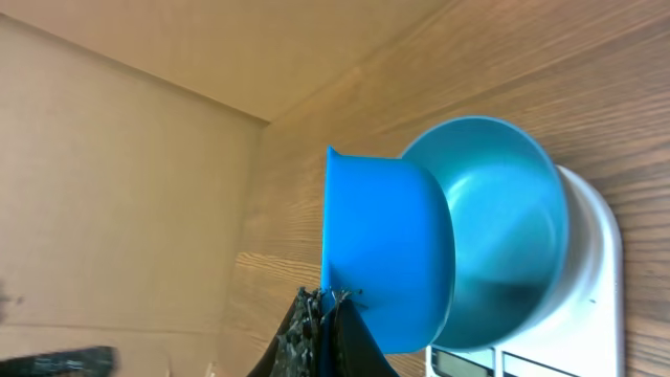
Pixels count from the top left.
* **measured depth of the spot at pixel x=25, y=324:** 66.7 centimeters
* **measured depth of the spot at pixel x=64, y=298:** 70.5 centimeters
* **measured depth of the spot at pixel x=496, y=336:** 21.3 centimeters
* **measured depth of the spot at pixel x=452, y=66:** 43.0 centimeters
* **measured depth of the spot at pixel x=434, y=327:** 9.6 centimeters
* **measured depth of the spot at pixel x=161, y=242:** 82.8 centimeters
